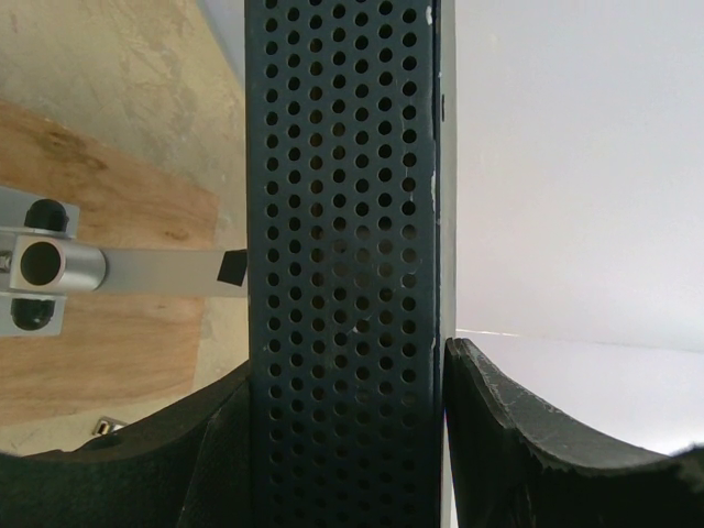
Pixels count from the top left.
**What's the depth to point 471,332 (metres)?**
Roughly 1.08 metres.

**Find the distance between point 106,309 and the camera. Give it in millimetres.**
Roughly 417 millimetres.

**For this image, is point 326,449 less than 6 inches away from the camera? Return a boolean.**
True

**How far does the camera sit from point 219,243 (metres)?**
Roughly 0.57 metres.

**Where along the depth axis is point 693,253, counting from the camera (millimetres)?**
Roughly 698 millimetres.

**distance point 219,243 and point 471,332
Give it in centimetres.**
Roughly 69 centimetres.

